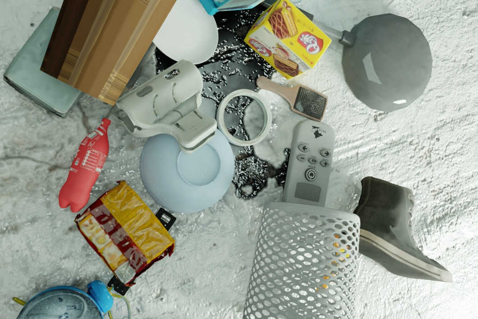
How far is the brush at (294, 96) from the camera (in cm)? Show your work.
Edges: (256, 80), (325, 110)
Real span parallel to the image plane ≈ 12.7 cm
Span in pixels = √((325 − 256)² + (110 − 80)²) = 75 px
Focal length ≈ 410 px
Distance = focal length × real span / span in pixels = 410 × 12.7 / 75 = 69.4 cm
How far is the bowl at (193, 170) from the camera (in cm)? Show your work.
Edges: (140, 170), (234, 170)
Real span parallel to the image plane ≈ 14.1 cm
Span in pixels = 234 − 140 = 94 px
Distance = focal length × real span / span in pixels = 410 × 14.1 / 94 = 61.5 cm
